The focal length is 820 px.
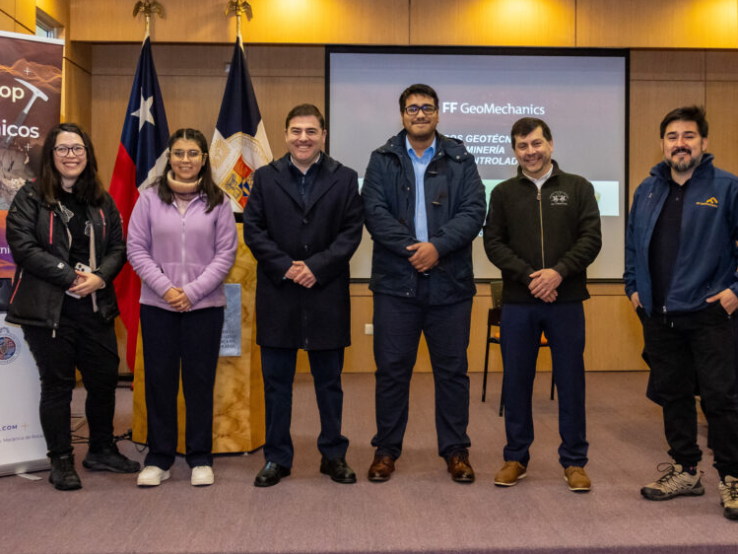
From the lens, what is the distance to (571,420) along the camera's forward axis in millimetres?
3473

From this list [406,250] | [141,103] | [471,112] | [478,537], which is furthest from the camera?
[471,112]

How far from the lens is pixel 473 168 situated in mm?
3585

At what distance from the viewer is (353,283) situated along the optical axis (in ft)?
22.0

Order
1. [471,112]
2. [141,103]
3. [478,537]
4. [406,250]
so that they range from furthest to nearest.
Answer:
[471,112]
[141,103]
[406,250]
[478,537]

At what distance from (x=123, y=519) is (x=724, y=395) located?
91.2 inches

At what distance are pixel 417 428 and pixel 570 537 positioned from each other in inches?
72.4

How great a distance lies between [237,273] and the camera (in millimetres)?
4034

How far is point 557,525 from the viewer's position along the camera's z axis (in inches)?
118

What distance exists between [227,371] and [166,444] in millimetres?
555

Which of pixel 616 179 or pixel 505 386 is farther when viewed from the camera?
pixel 616 179

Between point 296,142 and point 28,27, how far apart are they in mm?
2800

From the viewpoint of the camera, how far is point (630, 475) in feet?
12.2

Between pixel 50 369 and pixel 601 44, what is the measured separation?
4.99 meters

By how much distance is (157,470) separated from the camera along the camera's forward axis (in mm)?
3525

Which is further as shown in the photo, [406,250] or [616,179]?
[616,179]

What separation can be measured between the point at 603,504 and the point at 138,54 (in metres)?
5.27

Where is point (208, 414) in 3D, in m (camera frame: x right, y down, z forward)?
(-0.69, 0.59, 3.59)

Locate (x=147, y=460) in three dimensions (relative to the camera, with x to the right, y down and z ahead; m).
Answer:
(-0.95, 0.79, 3.59)

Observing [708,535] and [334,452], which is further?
[334,452]

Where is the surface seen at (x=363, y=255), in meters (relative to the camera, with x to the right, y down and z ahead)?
(-0.05, -0.18, 6.69)

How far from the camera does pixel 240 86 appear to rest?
465 cm

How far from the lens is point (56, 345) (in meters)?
3.46
